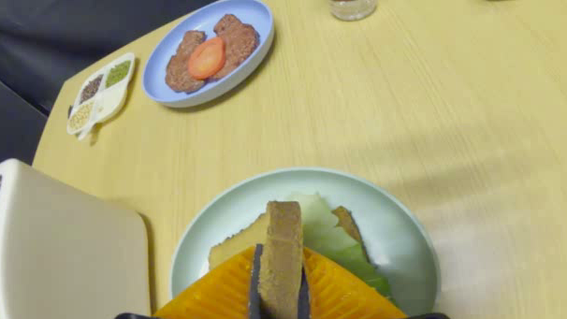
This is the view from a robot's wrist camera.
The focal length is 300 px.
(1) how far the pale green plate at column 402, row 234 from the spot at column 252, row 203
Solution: It's about 12.7 cm.
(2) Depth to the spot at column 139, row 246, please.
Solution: The depth is 25.4 cm.
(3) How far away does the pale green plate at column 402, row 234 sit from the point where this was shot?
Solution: Estimated at 19.9 cm.
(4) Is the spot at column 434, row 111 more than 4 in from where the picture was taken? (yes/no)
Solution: Yes
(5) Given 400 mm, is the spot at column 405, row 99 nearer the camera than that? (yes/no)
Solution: Yes
